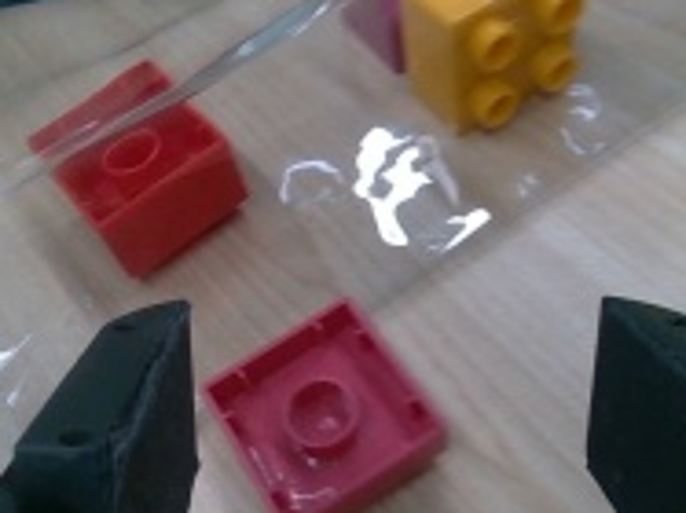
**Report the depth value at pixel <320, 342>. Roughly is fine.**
0.15 m

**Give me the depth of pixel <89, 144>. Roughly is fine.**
0.17 m

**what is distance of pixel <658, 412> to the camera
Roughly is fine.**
0.08 m

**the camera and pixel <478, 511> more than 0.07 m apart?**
yes

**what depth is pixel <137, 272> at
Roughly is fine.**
0.17 m

